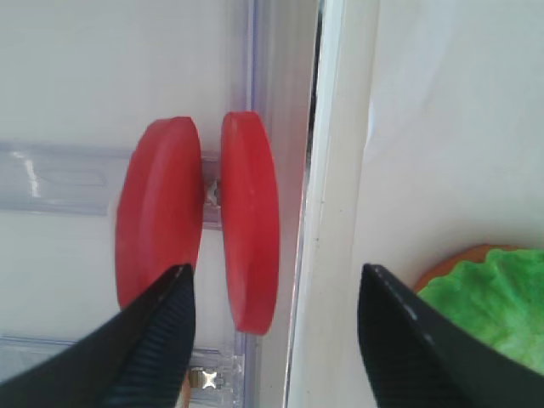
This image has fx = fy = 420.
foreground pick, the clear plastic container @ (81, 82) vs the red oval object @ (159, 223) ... the red oval object
